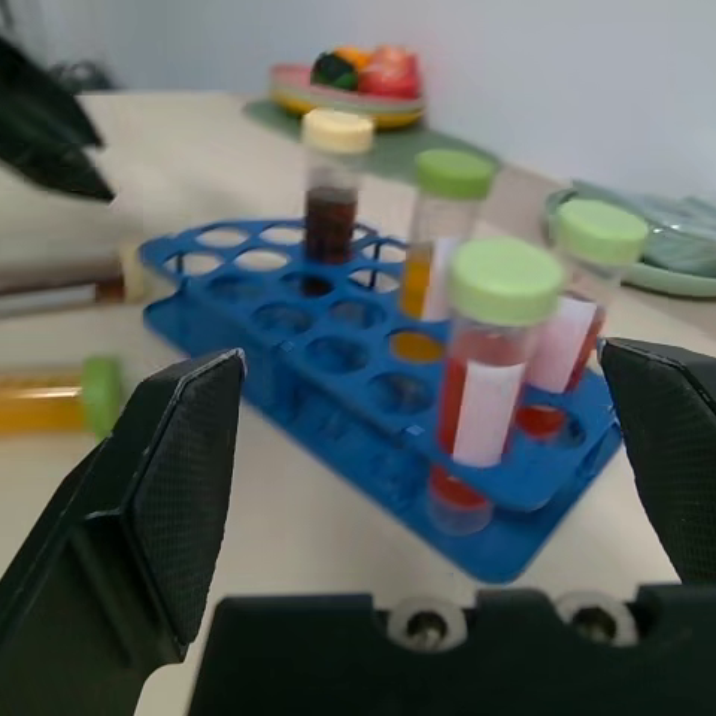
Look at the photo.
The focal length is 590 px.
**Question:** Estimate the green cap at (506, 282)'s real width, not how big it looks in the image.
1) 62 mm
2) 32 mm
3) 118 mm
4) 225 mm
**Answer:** 2) 32 mm

